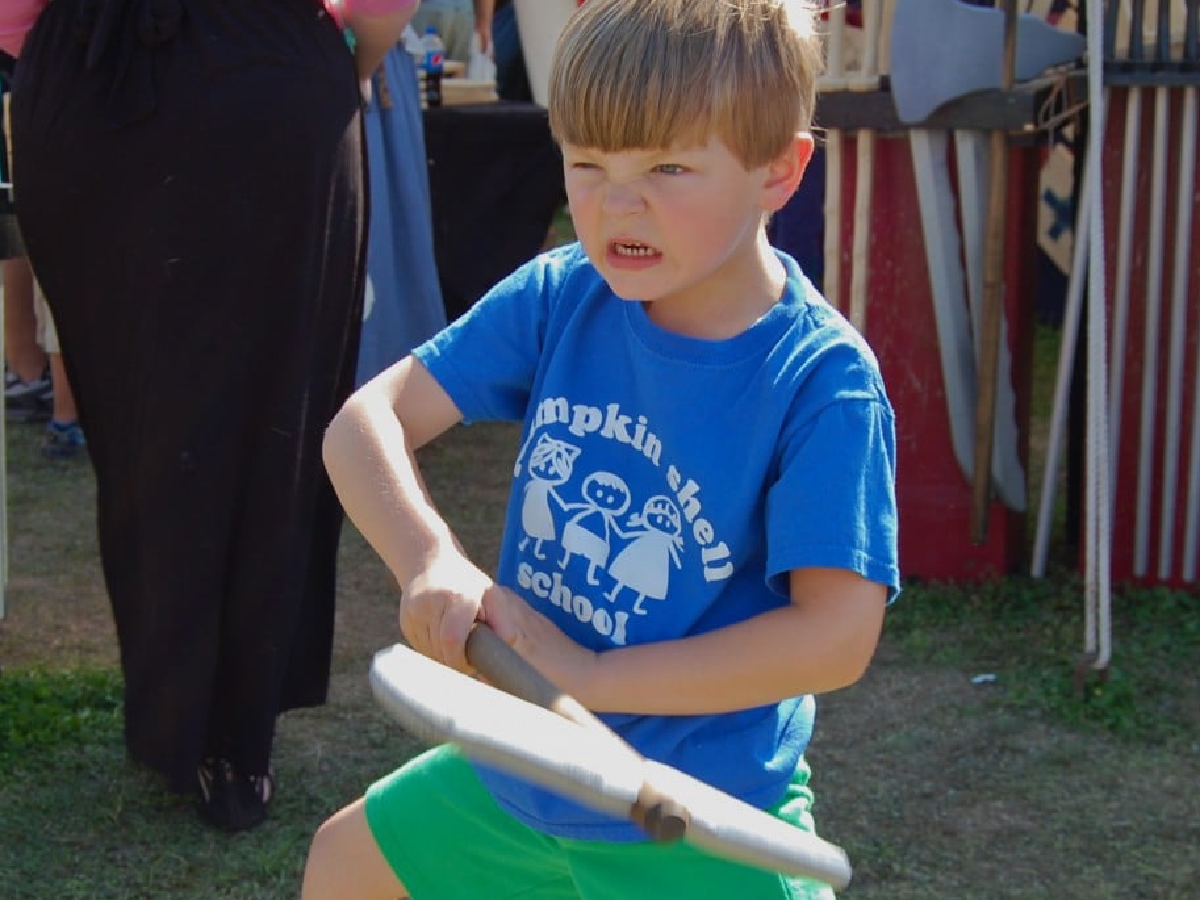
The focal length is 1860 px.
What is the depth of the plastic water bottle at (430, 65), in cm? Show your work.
Edges: (430, 31), (430, 107)
Actual size ≈ 26.7 cm
Size in the image = 107 − 31 = 76 px
Distance = focal length × actual size ÷ size in the image = 1860 × 26.7 ÷ 76 = 653.4 cm
